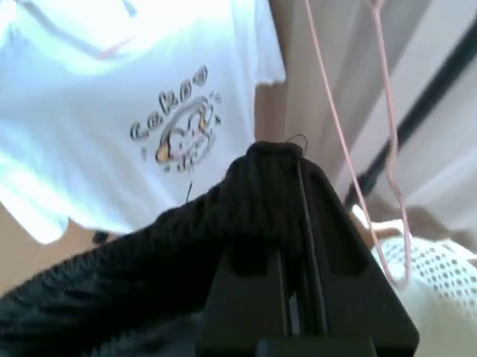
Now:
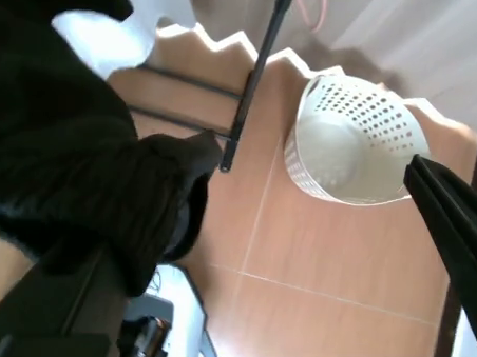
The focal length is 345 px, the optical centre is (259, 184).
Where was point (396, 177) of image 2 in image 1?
out of view
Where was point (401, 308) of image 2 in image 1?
out of view
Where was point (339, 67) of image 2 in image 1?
[402, 220]
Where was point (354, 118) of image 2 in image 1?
[421, 273]
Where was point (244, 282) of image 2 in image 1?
out of view
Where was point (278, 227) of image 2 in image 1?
out of view
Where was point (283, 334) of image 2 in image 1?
out of view
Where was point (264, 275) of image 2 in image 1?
out of view
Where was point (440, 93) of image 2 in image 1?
out of view
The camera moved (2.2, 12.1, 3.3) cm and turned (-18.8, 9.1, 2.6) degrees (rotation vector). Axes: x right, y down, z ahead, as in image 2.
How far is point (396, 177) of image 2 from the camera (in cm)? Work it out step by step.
Same point in image 1: out of view, so can't triangulate
Estimated depth ~ 112.6 cm
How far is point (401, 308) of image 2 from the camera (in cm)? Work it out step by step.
Same point in image 1: out of view, so can't triangulate
Estimated depth ~ 134.2 cm
